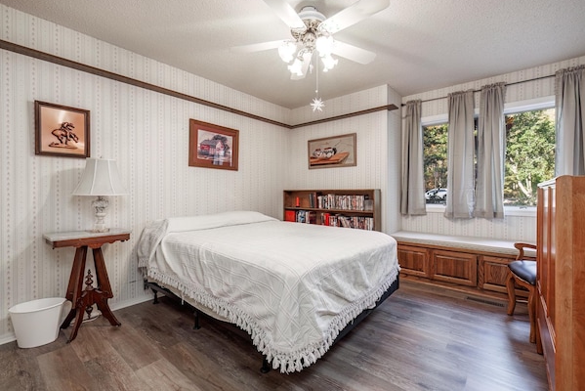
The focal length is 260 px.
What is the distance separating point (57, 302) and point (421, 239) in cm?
389

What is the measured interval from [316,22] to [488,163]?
2.86 metres

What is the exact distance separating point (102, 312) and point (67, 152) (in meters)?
1.51

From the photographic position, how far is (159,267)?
8.55 ft

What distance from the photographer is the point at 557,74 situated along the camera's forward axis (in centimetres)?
296

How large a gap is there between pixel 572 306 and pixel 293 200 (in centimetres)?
384

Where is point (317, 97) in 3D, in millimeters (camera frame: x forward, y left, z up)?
(4257, -414, 1589)

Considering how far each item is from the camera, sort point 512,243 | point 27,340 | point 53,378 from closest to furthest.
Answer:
point 53,378 < point 27,340 < point 512,243

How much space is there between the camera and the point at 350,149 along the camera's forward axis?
416 centimetres

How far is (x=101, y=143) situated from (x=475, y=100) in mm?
4571

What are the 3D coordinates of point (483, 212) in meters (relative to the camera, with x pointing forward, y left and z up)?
(3.42, -2.51, -0.22)

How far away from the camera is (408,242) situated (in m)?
3.55

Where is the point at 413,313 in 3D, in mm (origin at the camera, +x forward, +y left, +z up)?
(2610, -1204, -1166)

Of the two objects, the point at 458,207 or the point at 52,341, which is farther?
the point at 458,207

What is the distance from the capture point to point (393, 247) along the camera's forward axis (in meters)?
2.58

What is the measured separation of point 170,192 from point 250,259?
1.93 m

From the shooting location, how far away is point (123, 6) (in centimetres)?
218

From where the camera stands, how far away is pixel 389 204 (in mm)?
3813

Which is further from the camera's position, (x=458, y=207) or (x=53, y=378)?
(x=458, y=207)

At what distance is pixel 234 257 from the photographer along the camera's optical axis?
1888 mm

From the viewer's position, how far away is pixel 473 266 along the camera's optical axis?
309cm

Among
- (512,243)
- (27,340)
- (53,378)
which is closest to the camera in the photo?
(53,378)

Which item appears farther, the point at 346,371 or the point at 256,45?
the point at 256,45
